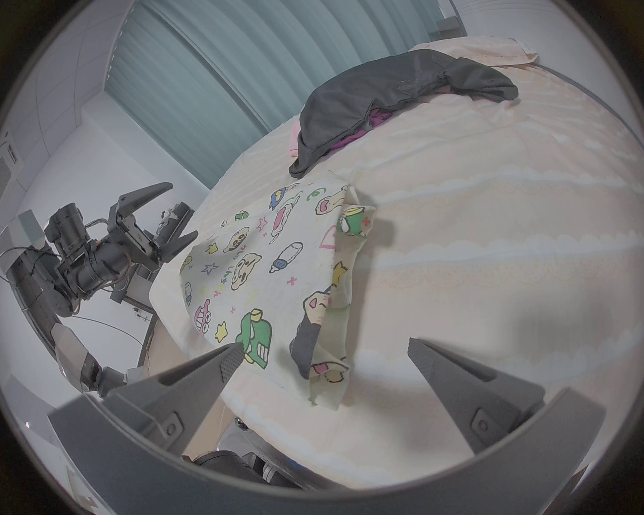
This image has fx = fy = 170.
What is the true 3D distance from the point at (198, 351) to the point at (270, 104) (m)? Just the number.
1.80

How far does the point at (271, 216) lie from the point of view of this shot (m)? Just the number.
0.21

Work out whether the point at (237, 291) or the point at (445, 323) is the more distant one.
point at (237, 291)

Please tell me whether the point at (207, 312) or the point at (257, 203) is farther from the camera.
point at (257, 203)

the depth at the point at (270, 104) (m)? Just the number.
1.18

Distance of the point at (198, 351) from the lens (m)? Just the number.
0.21

